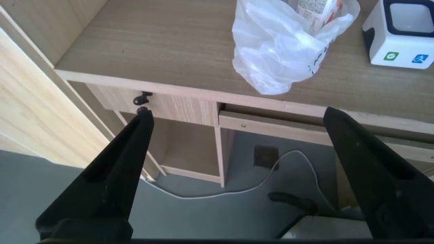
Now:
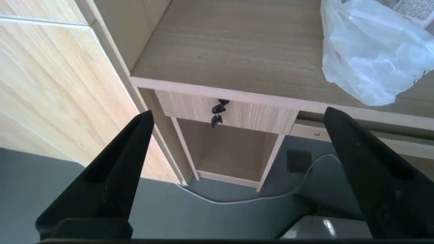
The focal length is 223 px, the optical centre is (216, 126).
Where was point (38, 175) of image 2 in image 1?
[10, 171]
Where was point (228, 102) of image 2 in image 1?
[151, 94]
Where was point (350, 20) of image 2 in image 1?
[247, 13]
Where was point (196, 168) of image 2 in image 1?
[160, 163]
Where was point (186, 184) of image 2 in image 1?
[152, 180]
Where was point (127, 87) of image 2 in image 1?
[53, 79]
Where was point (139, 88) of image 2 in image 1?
[69, 81]
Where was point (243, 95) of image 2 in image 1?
[155, 86]
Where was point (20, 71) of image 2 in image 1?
out of view
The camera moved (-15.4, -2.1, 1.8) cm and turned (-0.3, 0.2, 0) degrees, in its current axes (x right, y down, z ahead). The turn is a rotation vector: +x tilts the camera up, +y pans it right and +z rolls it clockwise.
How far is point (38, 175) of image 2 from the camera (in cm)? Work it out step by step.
Same point in image 1: (10, 171)
Lens distortion: small
Corrected for the turn = (10, 171) rotated by (0.3, -0.2, 0) degrees = (9, 170)
Shift in x = 9 - 38 = -29 px
Pixels from centre = 9 - 216 = -207 px
Depth = (focal length × move right - pixels from centre × move ahead) / shift = (223 × (-15.4) - (-207) × 1.8) / (-29) = (-3434.2 - (-372.6)) / (-29) = -3061.6 / (-29) = 105.6 cm
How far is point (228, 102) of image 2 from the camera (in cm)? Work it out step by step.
Same point in image 1: (151, 94)
Lens distortion: small
Corrected for the turn = (151, 94) rotated by (0.3, -0.2, 0) degrees = (150, 93)
Shift in x = 150 - 228 = -78 px
Pixels from centre = 150 - 216 = -66 px
Depth = (focal length × move right - pixels from centre × move ahead) / shift = (223 × (-15.4) - (-66) × 1.8) / (-78) = (-3434.2 - (-118.8)) / (-78) = -3315.4 / (-78) = 42.5 cm
